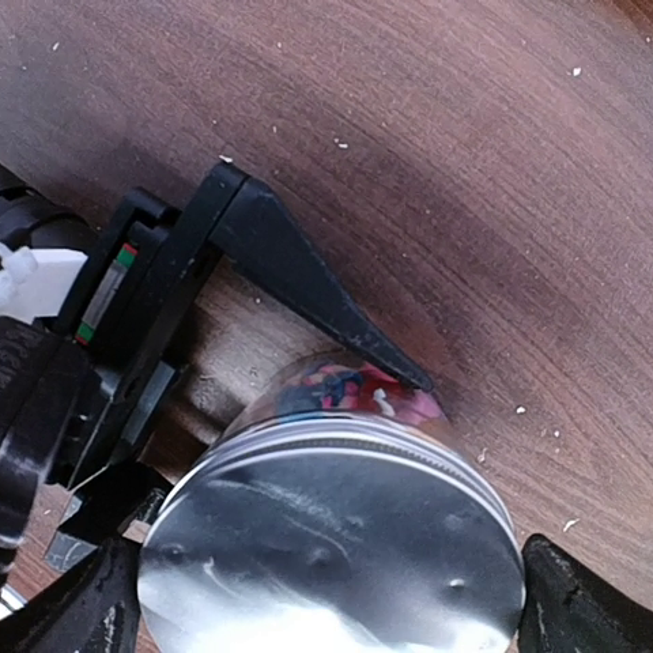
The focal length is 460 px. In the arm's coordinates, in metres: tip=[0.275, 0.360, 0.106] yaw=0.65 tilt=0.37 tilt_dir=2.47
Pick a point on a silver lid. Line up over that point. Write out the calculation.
Silver lid: pixel (331, 533)
Where the gripper would land: (325, 570)
Gap right in the image ≈ 0.001 m
Gap up in the image ≈ 0.017 m
Image right, in the arm's axes = (cos(yaw), sin(yaw)) = (cos(0.65), sin(0.65)) = (0.796, 0.605)
Image up, in the arm's axes = (-sin(yaw), cos(yaw)) = (-0.605, 0.796)
Move = gap right × image right + gap up × image up = 0.001 × (0.796, 0.605) + 0.017 × (-0.605, 0.796) = (-0.009, 0.014) m
Target = tip + move = (0.275, 0.360) + (-0.009, 0.014) = (0.266, 0.374) m
Length of the move = √((-0.009)² + 0.014²) = 0.017 m
Lined up already (within 0.02 m)? 0.017 < 0.02, so yes
